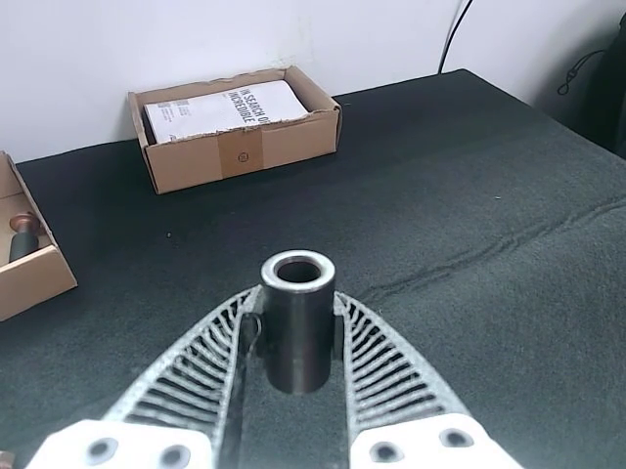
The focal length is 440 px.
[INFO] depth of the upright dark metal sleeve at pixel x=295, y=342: 5 inches.
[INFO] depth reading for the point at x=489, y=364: 11 inches.
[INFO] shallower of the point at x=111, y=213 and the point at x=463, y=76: The point at x=111, y=213.
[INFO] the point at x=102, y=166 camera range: 18 inches.
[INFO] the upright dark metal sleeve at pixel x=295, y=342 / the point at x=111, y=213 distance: 13 inches.
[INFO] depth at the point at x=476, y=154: 18 inches.
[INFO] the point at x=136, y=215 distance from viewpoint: 16 inches.
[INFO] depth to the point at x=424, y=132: 19 inches.
